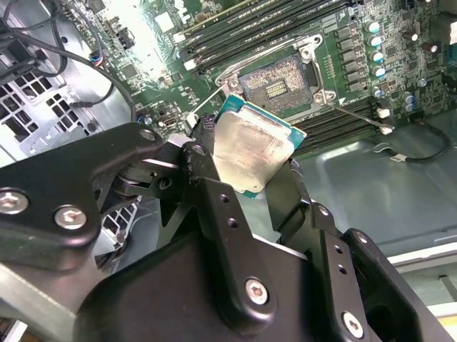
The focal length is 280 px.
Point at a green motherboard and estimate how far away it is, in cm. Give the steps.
Location: (381, 50)
Edge pixels: (118, 78), (443, 78)
Size in pixels = 443 - 118 = 325 px
Actual size: about 30.8 cm
Distance from the camera = focal length * actual size / size in pixels = 280 * 30.8 / 325 = 26.5 cm
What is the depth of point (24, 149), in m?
0.234
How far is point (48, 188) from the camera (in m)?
0.064
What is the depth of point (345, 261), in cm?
9.0
